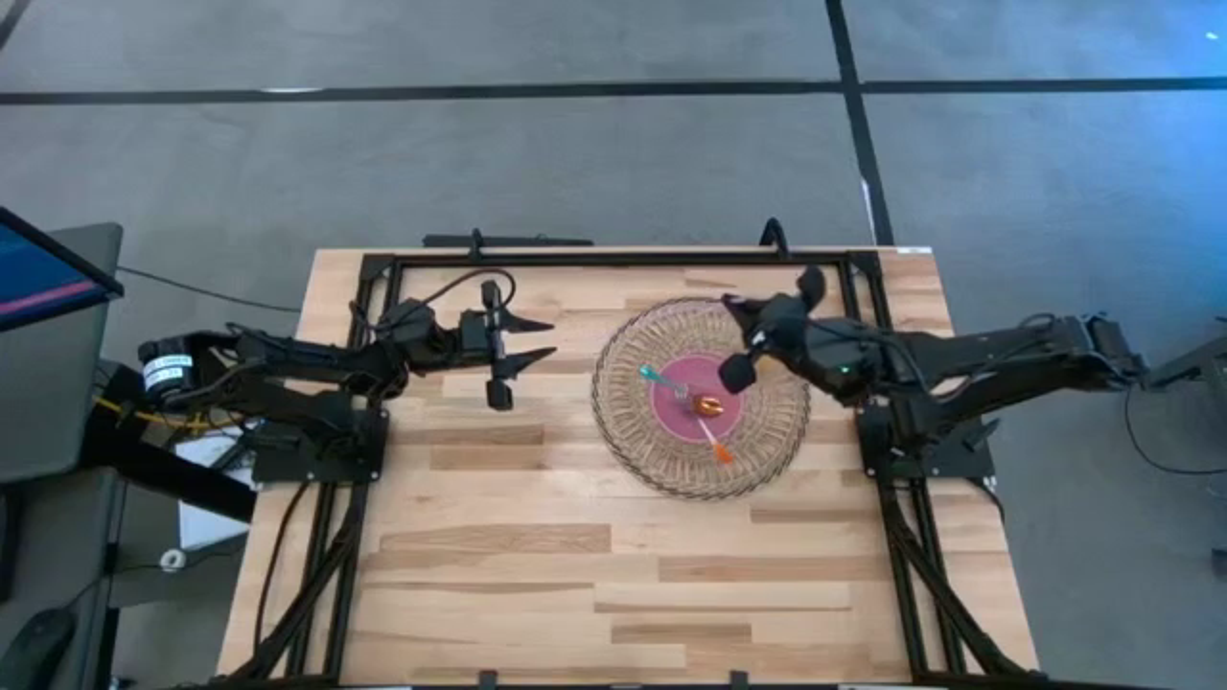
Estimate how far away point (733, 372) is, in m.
0.763
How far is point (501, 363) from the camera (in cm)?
83.5
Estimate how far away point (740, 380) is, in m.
0.776
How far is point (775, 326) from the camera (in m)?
0.716
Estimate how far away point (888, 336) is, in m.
0.727
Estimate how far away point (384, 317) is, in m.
0.788
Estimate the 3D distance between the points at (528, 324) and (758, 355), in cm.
31.3
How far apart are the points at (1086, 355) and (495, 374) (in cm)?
70.5
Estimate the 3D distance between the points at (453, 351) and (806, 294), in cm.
47.5
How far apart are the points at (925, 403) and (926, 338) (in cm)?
22.3
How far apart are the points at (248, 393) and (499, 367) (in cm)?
31.7
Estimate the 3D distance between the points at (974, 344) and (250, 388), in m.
0.892
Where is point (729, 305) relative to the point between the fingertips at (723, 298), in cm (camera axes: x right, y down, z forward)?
0.5, 1.2, -1.7
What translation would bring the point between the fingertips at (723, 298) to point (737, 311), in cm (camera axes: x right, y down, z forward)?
1.3, 2.0, -2.6
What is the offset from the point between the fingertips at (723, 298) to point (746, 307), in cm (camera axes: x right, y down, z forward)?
2.7, 1.5, -2.1
